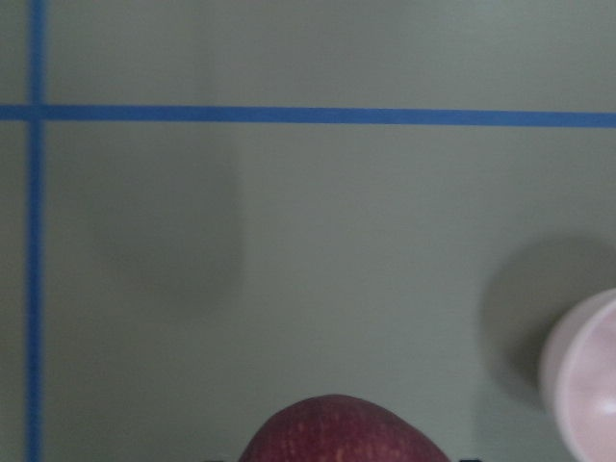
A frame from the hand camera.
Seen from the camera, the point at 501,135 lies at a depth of 296 mm.
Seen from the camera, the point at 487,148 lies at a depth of 296 mm.
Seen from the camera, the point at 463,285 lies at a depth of 301 mm.
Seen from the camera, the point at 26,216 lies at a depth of 282 mm.
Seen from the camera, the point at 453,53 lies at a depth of 290 mm.
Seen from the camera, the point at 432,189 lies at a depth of 296 mm.
